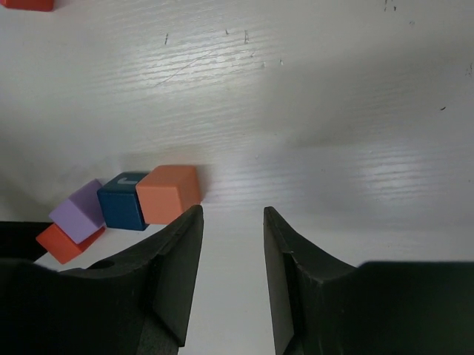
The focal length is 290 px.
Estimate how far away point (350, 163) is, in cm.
17.6
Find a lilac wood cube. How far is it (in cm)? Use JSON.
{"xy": [78, 216], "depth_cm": 20.2}
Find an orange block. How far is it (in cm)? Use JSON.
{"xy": [168, 190], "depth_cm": 17.6}
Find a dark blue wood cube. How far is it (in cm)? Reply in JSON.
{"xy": [122, 214], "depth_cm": 19.2}
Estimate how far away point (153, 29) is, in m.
0.165
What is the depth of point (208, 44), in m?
0.163
